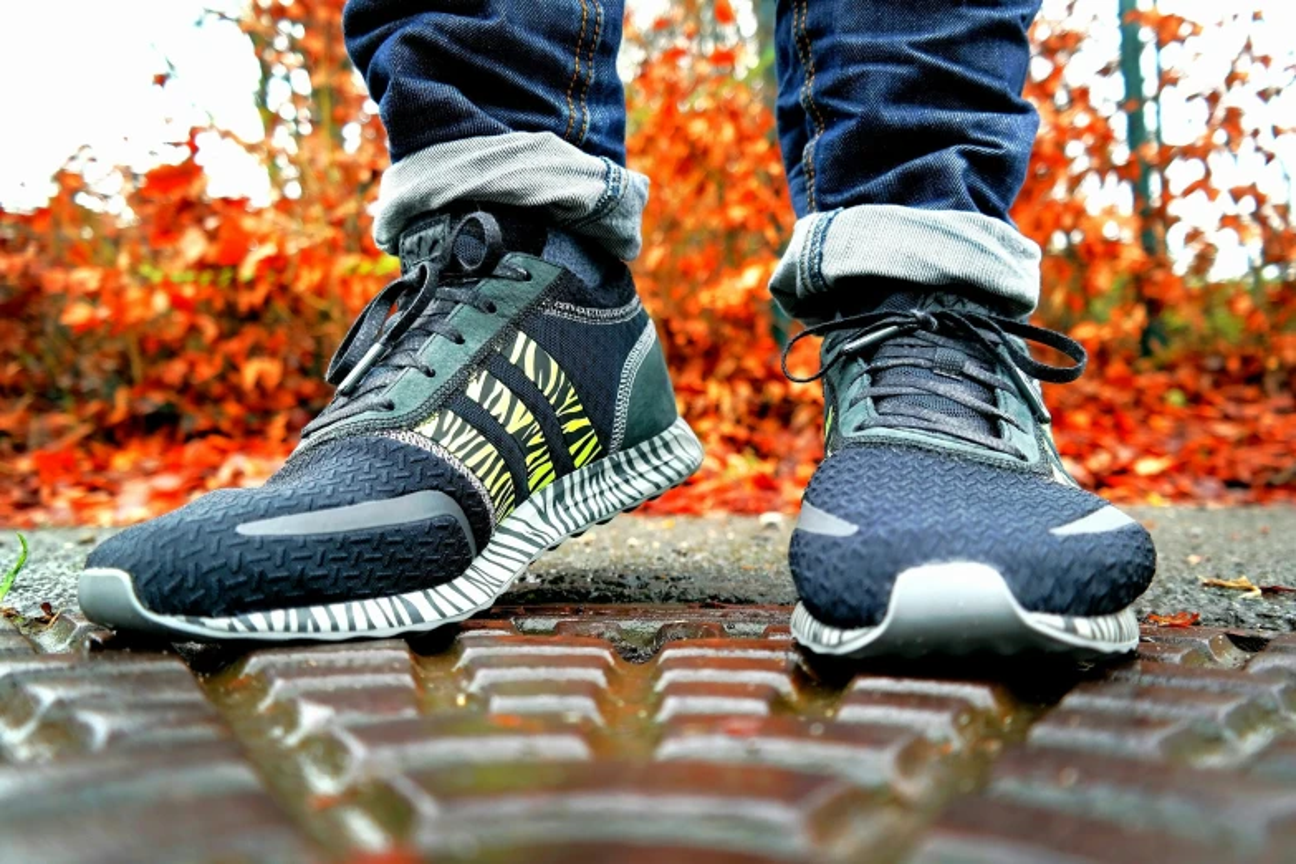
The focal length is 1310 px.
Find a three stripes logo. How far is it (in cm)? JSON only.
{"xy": [517, 426], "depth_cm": 62.2}
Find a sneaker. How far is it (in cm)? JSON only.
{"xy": [427, 454], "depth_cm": 58.3}
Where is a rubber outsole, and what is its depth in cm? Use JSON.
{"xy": [446, 598], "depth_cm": 56.2}
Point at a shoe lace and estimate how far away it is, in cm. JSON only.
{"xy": [942, 368], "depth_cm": 59.4}
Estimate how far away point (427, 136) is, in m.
0.633
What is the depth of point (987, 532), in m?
0.494
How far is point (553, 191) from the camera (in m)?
0.637
